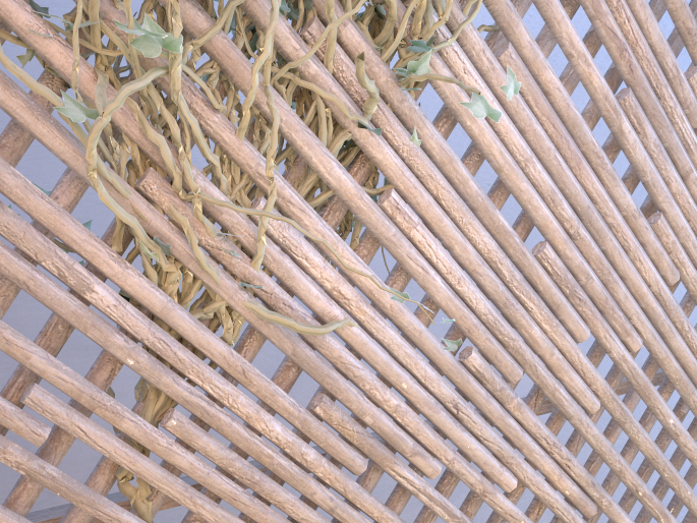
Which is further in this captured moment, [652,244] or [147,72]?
[652,244]

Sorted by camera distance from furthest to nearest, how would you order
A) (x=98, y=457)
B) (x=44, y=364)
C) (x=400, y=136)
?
1. (x=98, y=457)
2. (x=400, y=136)
3. (x=44, y=364)

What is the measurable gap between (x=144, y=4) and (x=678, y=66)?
0.98 meters

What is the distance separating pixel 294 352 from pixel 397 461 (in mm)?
263

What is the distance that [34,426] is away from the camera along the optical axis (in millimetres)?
1110

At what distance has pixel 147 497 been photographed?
121 centimetres

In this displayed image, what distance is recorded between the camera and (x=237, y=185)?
1.30 meters

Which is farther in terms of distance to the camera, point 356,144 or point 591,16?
point 591,16

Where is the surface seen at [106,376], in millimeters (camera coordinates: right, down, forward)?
(-340, 156, 1222)

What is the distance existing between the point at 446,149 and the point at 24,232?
2.15 ft

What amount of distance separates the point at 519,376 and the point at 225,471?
572 millimetres

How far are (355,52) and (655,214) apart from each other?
2.34 feet

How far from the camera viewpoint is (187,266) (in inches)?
48.9

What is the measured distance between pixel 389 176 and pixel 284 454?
0.45 metres

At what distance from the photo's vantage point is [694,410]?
1837 millimetres

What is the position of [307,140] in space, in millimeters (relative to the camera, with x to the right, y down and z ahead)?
(-55, -155, 1339)

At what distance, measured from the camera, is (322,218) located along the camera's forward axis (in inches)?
53.3

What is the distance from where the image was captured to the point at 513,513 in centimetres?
154

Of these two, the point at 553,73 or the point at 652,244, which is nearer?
the point at 553,73

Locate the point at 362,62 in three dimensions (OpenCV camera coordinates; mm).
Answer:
(21, -230, 1223)

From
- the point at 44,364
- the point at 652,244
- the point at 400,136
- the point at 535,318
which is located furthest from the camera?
the point at 652,244

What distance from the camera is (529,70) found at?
158cm

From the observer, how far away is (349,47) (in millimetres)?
1390
